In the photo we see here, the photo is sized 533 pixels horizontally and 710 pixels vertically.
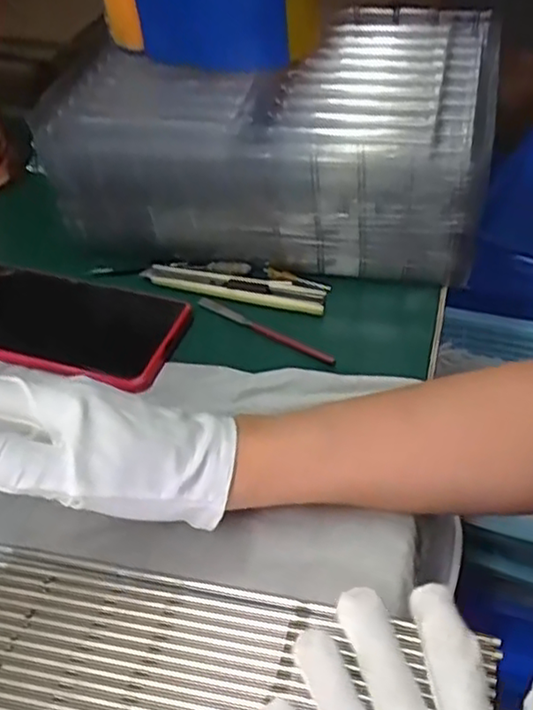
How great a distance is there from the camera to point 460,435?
319 mm

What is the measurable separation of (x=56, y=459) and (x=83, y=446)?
0.039 ft

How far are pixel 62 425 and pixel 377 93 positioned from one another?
29.9 cm

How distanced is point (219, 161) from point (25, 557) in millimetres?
252

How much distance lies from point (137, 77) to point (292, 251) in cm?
15.2

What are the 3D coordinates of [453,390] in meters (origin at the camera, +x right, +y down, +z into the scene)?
(0.093, 0.018, 0.338)

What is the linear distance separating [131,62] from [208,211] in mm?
127

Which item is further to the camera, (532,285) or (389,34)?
(532,285)

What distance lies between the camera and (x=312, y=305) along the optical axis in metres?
0.452

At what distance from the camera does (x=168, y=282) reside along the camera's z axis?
1.589 ft

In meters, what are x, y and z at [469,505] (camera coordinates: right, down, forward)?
(0.100, 0.074, 0.328)

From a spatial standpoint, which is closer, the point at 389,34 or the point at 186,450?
the point at 186,450

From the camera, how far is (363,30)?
507mm

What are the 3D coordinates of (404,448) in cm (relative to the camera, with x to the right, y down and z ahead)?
(6.6, 4.4, 32.1)

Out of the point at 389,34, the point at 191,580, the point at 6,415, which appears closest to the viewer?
the point at 6,415

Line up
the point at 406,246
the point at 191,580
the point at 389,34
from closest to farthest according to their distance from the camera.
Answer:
the point at 191,580 → the point at 406,246 → the point at 389,34

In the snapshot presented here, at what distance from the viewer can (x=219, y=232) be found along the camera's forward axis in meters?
0.467

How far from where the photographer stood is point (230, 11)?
1.458 feet

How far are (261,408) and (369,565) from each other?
0.375ft

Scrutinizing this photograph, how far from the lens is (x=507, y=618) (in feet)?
2.362

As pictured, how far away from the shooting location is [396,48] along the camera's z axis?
490mm

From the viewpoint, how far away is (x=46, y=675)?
0.970 ft

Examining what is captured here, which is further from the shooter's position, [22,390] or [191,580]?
[191,580]
